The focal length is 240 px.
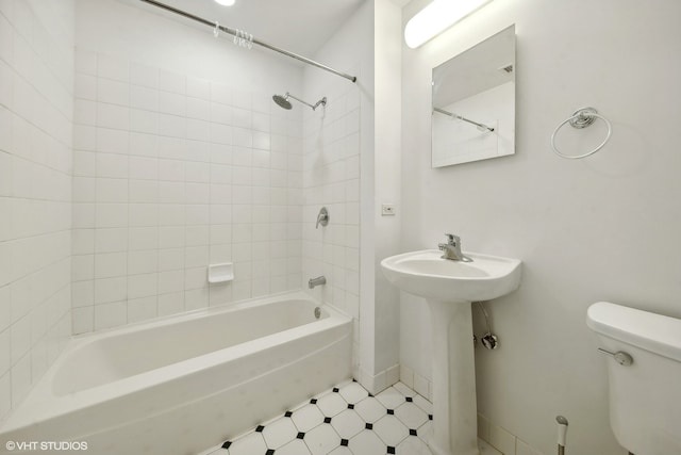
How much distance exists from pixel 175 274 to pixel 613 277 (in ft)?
7.26

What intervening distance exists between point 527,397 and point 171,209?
85.8 inches

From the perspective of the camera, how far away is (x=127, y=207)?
1.50 meters

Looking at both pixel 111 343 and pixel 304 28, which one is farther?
pixel 304 28

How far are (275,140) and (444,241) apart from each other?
1531 mm

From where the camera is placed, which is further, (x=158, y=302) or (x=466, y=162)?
(x=158, y=302)

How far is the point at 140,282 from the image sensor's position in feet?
5.08

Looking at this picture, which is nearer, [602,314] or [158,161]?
[602,314]

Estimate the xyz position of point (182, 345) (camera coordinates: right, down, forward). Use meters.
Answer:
(-1.05, 0.78, 1.61)

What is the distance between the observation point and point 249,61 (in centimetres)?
189

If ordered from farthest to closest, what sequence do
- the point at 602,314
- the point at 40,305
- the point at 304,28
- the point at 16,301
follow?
the point at 304,28 > the point at 40,305 > the point at 16,301 > the point at 602,314

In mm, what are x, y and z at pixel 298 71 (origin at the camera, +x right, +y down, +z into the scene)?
(-370, -1366, 2137)

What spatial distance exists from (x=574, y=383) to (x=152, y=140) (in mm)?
2453

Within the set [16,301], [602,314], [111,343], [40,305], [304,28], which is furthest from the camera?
[304,28]

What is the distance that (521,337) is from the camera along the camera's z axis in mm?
1029

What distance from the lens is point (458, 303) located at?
1.01m

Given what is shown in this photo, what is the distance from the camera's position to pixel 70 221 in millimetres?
1350

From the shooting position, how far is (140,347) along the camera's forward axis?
4.90ft

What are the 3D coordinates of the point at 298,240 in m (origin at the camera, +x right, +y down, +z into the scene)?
(-0.37, 0.11, 2.16)

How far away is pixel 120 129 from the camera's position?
1.47m

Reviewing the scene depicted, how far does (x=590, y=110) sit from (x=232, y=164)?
76.6 inches

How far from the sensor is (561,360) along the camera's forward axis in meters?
0.93

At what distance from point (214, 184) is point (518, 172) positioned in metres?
1.83
